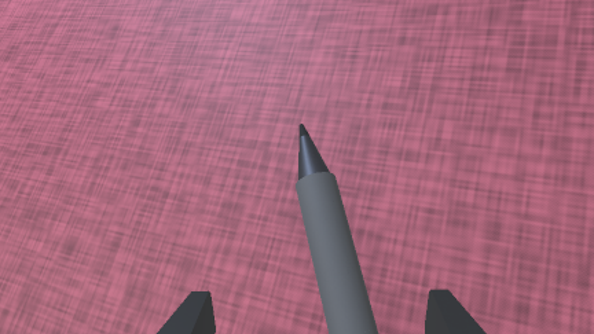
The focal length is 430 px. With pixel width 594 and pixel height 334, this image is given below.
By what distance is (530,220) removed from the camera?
14.3 cm

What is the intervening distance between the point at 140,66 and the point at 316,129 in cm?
11.3

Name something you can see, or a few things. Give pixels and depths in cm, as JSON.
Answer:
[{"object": "marker", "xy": [343, 289], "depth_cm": 14.1}]

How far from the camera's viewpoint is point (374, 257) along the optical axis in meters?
0.157

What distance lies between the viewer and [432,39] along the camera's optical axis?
182mm

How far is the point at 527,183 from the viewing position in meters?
0.148

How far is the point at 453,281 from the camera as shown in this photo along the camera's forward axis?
0.145 metres

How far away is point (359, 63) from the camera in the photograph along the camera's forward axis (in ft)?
0.622

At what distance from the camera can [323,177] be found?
0.159m

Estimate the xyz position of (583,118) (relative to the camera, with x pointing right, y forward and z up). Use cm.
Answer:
(10.2, 14.9, 1.7)

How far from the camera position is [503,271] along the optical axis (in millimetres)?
140

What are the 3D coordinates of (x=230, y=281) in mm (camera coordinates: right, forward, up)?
(-26, 173, -46)
